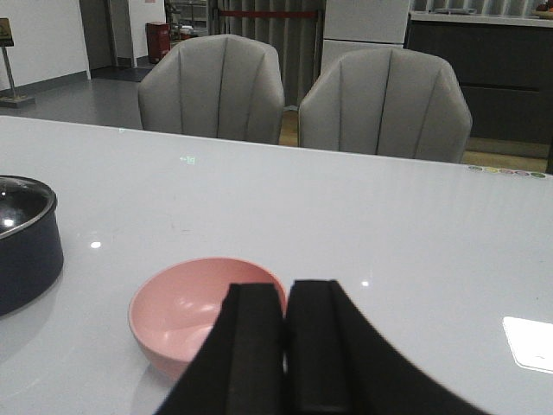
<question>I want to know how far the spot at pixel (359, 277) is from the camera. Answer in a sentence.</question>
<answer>Seen from the camera, the spot at pixel (359, 277) lies at a depth of 50.0 cm.</answer>
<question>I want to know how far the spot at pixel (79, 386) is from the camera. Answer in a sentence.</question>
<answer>Seen from the camera, the spot at pixel (79, 386) lies at a depth of 35.7 cm.</answer>
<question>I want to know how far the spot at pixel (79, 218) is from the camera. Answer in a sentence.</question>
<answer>Seen from the camera, the spot at pixel (79, 218) lies at a depth of 61.7 cm.</answer>
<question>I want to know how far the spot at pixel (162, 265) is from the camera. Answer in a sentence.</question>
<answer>Seen from the camera, the spot at pixel (162, 265) lies at a depth of 51.3 cm.</answer>
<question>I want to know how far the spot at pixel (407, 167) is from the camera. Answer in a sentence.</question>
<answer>Seen from the camera, the spot at pixel (407, 167) lies at a depth of 82.3 cm.</answer>
